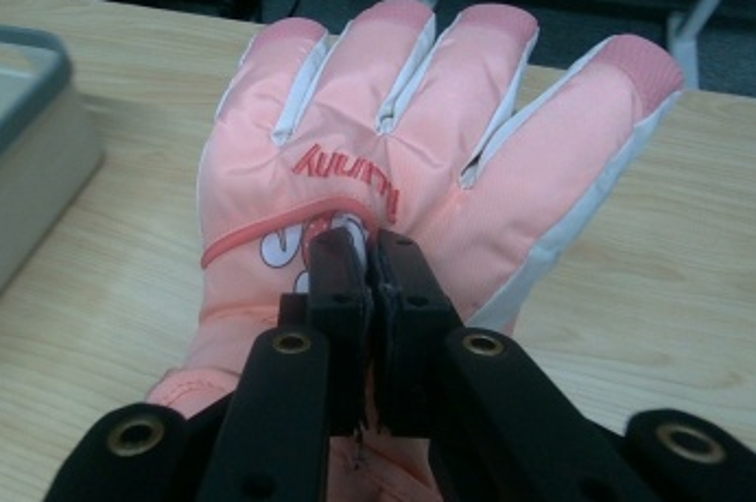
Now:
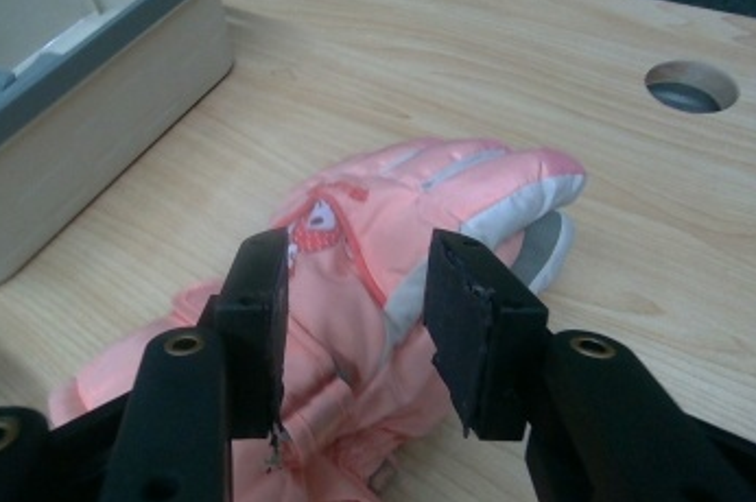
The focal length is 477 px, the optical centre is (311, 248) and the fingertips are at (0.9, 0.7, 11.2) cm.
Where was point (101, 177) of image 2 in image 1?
out of view
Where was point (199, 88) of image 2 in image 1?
[74, 185]
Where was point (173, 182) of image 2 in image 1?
[64, 285]
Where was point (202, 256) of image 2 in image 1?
[111, 356]
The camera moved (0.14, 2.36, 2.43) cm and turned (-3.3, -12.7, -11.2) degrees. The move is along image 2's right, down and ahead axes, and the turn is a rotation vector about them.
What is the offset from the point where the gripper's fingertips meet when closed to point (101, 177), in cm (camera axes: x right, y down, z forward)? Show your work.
Same point in image 1: out of view, so can't triangulate
Depth ≈ 29.9 cm
Right of the camera = (x − centre x) × depth / focal length = (101 − 311) × 29.9 / 477 = -13.2 cm
Down from the camera = (y − centre y) × depth / focal length = (177 − 248) × 29.9 / 477 = -4.5 cm
From the fingertips = (right, down, depth) − fingertips = (-13.2, -4.5, 29.9) − (0.9, 0.7, 11.2) = (-14.1, -5.2, 18.7) cm
Between the fingers? no
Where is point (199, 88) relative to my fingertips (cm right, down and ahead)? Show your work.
Same point in image 1: (74, 185)
Lens distortion: small
Corrected for the turn = (74, 185) rotated by (3.3, 12.7, 11.2) degrees = (210, 131)
Parallax in y = 131 − 88 = 43 px
Pixels from centre = 131 − 248 = -117 px
Depth = (focal length × move down − pixels from centre × move ahead) / parallax = (477 × 2.36 − (-117) × 2.43) / 43 = (1125.72 − (-284.31)) / 43 = 1410.03 / 43 = 32.8 cm
Right of the camera = (x − centre x) × depth / focal length = (199 − 311) × 32.8 / 477 = -7.7 cm
Down from the camera = (y − centre y) × depth / focal length = (88 − 248) × 32.8 / 477 = -11.0 cm
From the fingertips = (right, down, depth) − fingertips = (-7.7, -11.0, 32.8) − (0.9, 0.7, 11.2) = (-8.6, -11.7, 21.6) cm
Between the fingers? no
